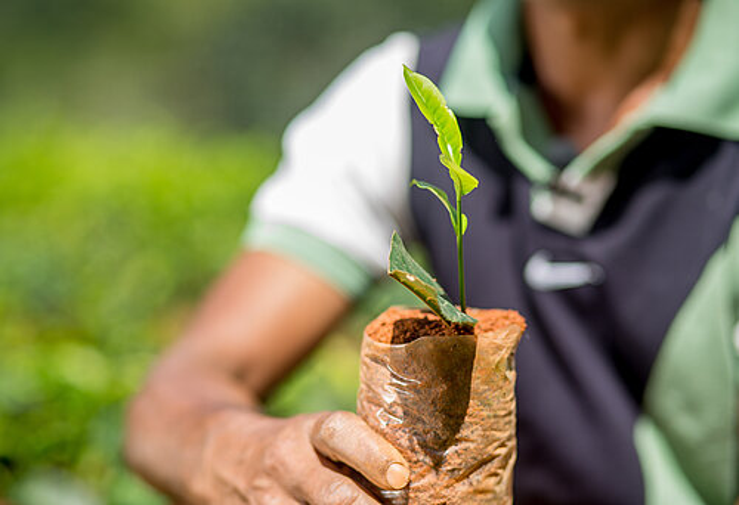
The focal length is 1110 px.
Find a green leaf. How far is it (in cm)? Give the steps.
Pixel: (436, 114)
Edges: (404, 65), (460, 163)
Apparent size = √((460 - 404)² + (163 - 65)²) = 113 px
Physical size ≈ 5.6 cm
Distance from the camera = focal length × physical size / apparent size = 1110 × 5.6 / 113 = 55.0 cm
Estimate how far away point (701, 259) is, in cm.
80.6
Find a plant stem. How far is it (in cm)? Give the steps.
Pixel: (460, 253)
Edges: (458, 192), (464, 312)
Apparent size = √((464 - 458)² + (312 - 192)²) = 120 px
Physical size ≈ 6.0 cm
Distance from the camera = focal length × physical size / apparent size = 1110 × 6.0 / 120 = 55.5 cm
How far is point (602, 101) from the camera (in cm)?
90.7
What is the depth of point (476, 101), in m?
0.886
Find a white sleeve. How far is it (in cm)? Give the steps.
Pixel: (348, 160)
Edges: (324, 269), (392, 36)
Apparent size = √((392 - 324)² + (269 - 36)²) = 243 px
Physical size ≈ 20.7 cm
Distance from the camera = focal length × physical size / apparent size = 1110 × 20.7 / 243 = 94.6 cm
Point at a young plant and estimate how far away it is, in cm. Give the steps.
Pixel: (457, 216)
Edges: (430, 80), (439, 316)
Apparent size = √((439 - 430)² + (316 - 80)²) = 236 px
Physical size ≈ 11.8 cm
Distance from the camera = focal length × physical size / apparent size = 1110 × 11.8 / 236 = 55.5 cm
